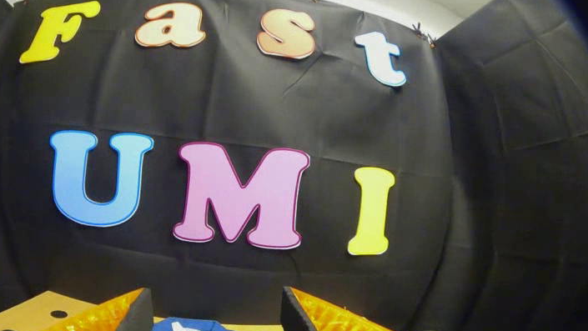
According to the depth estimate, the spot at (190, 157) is 68.0 centimeters from the camera.
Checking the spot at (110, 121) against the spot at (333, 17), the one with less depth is the spot at (110, 121).
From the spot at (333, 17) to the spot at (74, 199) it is 119.8 centimeters.
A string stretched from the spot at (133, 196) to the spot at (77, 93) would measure 42.5 centimeters.
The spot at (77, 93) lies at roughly 59.6 centimeters from the camera.
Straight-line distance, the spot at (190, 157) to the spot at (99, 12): 74.5 centimeters.
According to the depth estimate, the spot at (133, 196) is 63.0 centimeters from the camera.
